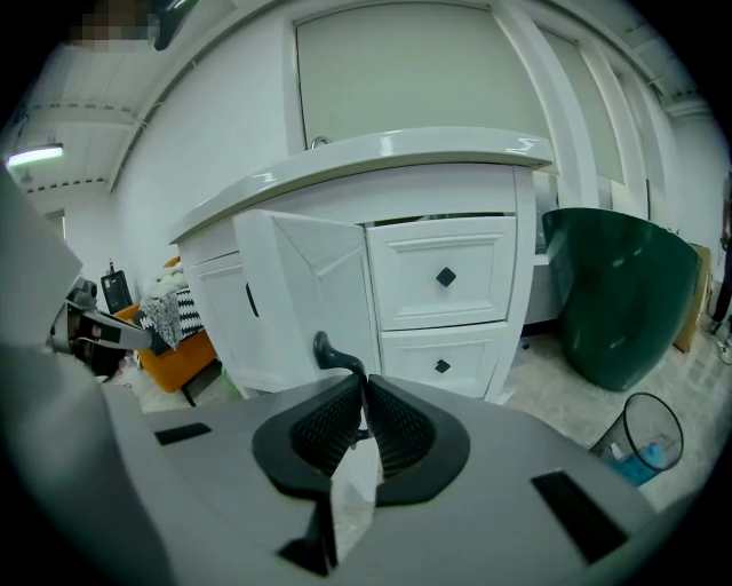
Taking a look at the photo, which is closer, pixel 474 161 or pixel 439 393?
pixel 439 393

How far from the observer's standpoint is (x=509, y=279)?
302mm

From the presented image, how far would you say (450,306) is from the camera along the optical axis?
1.130ft

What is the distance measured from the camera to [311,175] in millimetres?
265

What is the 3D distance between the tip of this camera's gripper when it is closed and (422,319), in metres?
0.288

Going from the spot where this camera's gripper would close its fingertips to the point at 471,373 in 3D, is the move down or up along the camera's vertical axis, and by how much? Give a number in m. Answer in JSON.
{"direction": "down", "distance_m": 0.166}

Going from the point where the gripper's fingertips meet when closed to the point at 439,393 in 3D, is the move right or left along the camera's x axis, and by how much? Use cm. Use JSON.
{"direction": "right", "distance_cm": 4.5}

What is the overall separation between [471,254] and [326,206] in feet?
0.974

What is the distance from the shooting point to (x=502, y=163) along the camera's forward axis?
0.744 ft

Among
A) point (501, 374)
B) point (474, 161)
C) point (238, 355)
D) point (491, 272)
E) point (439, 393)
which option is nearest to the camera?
point (439, 393)

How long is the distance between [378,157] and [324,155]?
0.302ft

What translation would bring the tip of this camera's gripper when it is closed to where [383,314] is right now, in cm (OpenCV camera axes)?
(4.8, -0.4, 26.3)

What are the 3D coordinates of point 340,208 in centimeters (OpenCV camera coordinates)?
(-4.7, -15.8, 31.0)

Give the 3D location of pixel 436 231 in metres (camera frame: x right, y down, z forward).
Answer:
(0.132, -0.110, 0.296)

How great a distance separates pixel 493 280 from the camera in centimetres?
31.0

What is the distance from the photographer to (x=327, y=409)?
2.74 inches

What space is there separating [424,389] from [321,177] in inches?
13.72

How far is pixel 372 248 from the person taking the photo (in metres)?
0.323

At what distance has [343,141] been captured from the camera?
23.4cm

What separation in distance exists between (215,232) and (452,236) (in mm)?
570

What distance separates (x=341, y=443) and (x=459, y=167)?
401 millimetres

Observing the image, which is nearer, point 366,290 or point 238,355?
point 366,290

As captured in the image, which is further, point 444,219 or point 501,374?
point 501,374

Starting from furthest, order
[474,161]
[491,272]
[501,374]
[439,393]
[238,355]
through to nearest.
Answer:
1. [238,355]
2. [501,374]
3. [491,272]
4. [474,161]
5. [439,393]

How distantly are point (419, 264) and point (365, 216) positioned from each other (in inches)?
5.41

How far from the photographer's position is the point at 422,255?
316mm

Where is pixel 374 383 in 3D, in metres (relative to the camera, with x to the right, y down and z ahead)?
(0.006, 0.054, 0.093)
